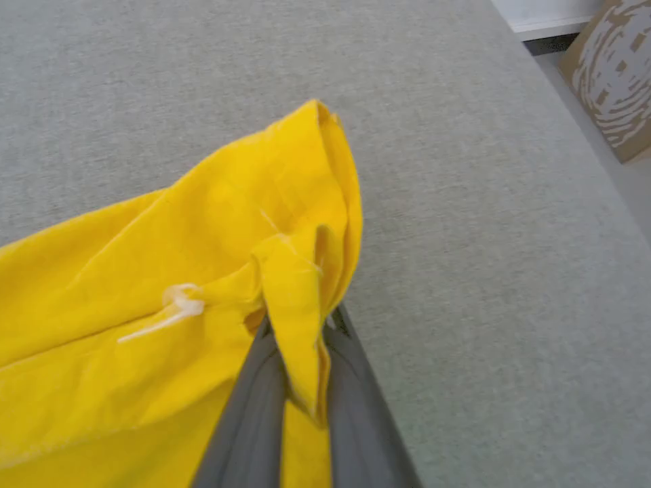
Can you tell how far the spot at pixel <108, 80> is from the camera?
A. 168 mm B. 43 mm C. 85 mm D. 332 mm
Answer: A. 168 mm
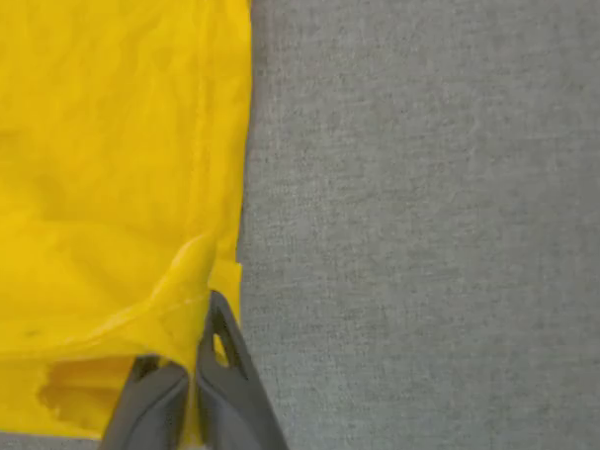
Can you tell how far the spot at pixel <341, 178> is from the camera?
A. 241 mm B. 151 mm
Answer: B. 151 mm
